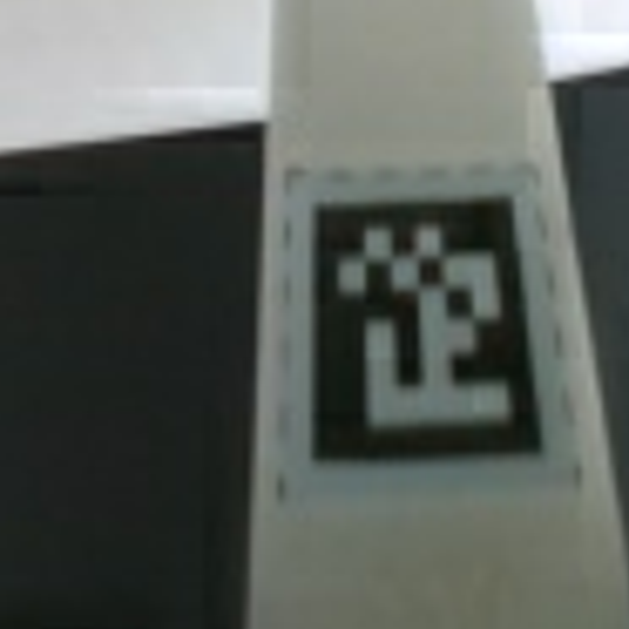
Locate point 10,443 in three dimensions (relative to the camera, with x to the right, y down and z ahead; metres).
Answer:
(-0.076, 0.018, 0.274)

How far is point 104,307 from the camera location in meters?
0.258

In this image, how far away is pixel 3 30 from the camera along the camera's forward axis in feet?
0.640

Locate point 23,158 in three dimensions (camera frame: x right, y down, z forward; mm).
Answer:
(-64, -20, 240)

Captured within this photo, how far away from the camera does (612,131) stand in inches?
9.61

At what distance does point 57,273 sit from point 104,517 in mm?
48

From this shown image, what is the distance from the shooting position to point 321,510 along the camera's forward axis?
0.269ft

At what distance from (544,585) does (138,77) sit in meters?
0.135

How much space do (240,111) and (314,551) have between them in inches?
5.01

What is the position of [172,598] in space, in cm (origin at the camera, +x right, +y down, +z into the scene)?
(-3.9, 4.4, 30.0)

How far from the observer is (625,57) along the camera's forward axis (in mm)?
203

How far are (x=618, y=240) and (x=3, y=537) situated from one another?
0.536 ft

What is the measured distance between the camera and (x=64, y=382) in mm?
266

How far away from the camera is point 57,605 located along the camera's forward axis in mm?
298

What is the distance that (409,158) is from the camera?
96mm

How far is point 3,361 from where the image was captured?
263 mm
